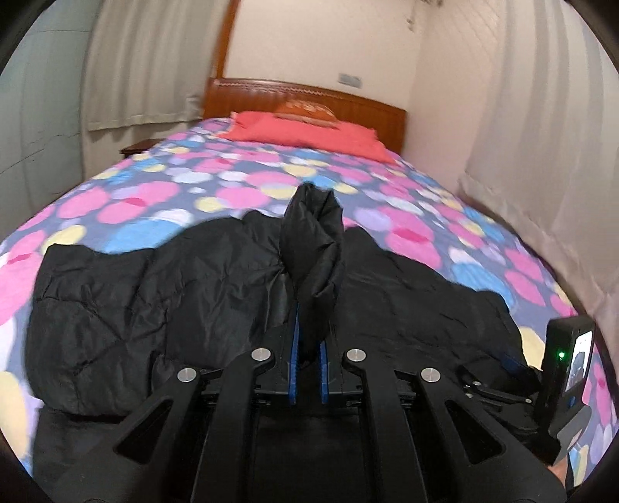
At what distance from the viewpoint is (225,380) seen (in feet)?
0.202

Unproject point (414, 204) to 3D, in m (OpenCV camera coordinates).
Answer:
(0.316, -0.138, 0.663)

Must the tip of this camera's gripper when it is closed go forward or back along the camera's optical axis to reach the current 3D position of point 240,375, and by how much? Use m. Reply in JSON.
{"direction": "back", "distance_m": 0.066}

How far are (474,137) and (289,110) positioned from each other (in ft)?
3.154

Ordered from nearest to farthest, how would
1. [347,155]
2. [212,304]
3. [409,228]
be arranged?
[212,304], [409,228], [347,155]

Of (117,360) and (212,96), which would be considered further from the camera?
(212,96)

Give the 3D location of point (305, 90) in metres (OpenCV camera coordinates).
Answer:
(-0.031, -1.094, 1.385)

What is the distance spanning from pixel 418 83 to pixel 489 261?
155.7 cm

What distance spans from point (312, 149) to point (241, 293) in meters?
1.065

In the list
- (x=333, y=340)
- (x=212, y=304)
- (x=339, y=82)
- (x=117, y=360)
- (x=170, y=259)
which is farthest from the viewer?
(x=339, y=82)

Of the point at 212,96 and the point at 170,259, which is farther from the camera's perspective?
the point at 212,96

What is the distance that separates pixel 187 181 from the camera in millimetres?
529

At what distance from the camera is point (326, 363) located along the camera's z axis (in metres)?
0.074

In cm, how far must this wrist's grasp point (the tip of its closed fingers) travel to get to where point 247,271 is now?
12.3

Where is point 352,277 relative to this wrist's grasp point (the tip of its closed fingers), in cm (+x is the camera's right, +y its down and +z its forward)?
(5.3, -0.2, 15.7)

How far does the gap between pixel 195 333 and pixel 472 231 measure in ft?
2.341

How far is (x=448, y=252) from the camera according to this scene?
1.439 feet

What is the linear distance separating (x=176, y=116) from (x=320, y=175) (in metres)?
1.409

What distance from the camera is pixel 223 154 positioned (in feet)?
2.626

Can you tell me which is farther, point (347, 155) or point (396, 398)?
point (347, 155)

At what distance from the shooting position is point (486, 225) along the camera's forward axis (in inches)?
26.06

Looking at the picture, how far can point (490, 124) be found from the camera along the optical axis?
0.649 meters

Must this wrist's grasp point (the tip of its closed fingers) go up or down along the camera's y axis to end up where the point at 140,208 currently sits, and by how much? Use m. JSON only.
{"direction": "up", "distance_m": 0.117}

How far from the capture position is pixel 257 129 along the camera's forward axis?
1.130m

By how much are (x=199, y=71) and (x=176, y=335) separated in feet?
5.823

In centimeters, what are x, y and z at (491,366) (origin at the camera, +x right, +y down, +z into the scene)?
(20.2, 12.9, 18.5)

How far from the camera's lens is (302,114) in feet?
3.781
